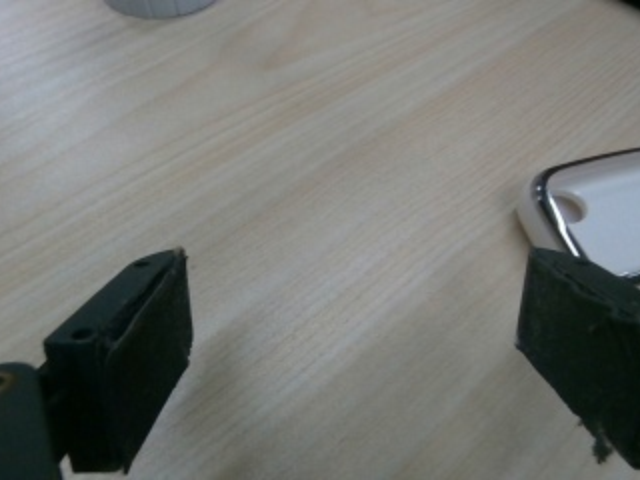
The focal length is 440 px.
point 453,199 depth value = 5.5 in
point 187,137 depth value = 6.0 in
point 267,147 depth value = 5.9 in
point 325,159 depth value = 5.8 in
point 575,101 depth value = 6.4 in
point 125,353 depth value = 2.6 in
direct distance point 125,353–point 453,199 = 4.2 in
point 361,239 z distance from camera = 5.2 in
